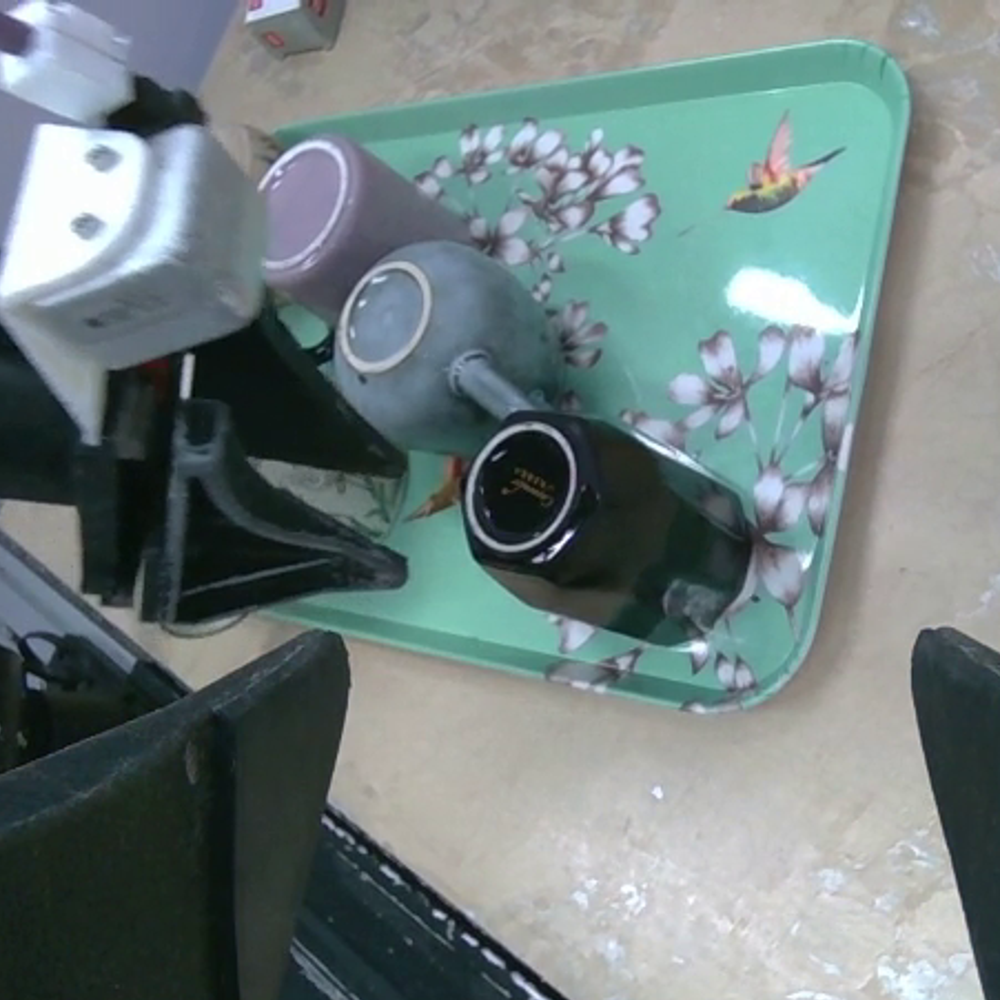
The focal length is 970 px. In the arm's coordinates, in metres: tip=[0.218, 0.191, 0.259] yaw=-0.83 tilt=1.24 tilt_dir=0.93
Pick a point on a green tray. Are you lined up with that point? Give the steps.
Green tray: at (708, 300)
Where the gripper would land if lowered vertically: (961, 758)
Error right in the picture ≈ -0.092 m
Error up in the picture ≈ 0.212 m
Picture right, in the arm's axes = (cos(yaw), sin(yaw)) = (cos(-0.83), sin(-0.83)) = (0.675, -0.738)
Picture up, in the arm's axes = (-sin(yaw), cos(yaw)) = (0.738, 0.675)
Move = error right × picture right + error up × picture up = -0.092 × (0.675, -0.738) + 0.212 × (0.738, 0.675) = (0.094, 0.211) m
Target = tip + move = (0.218, 0.191) + (0.094, 0.211) = (0.312, 0.402) m
Distance to move = √(0.094² + 0.211²) = 0.231 m
Lined up (within 0.02 m)? 0.231 ≥ 0.02, so no
